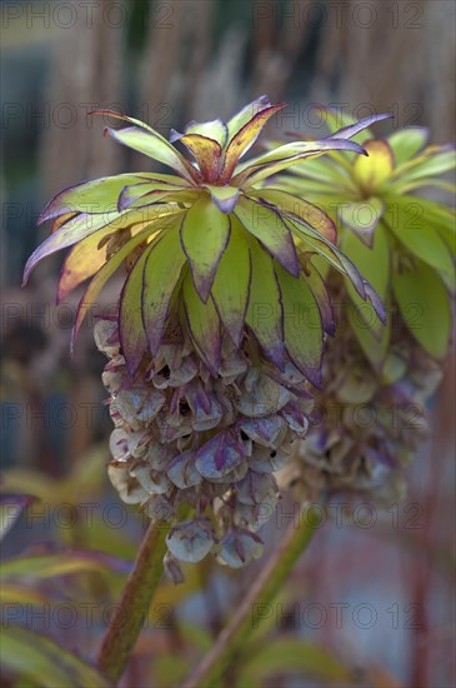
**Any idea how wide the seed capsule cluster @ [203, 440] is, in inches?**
roughly 2.5in

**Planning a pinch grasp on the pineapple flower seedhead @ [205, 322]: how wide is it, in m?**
About 0.107m across.

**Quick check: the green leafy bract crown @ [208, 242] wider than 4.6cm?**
Yes

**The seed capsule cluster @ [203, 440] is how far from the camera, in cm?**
Depth: 42.6cm.

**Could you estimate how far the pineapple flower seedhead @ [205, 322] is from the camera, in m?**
Close to 0.405m.

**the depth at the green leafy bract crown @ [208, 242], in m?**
Roughly 0.395m.

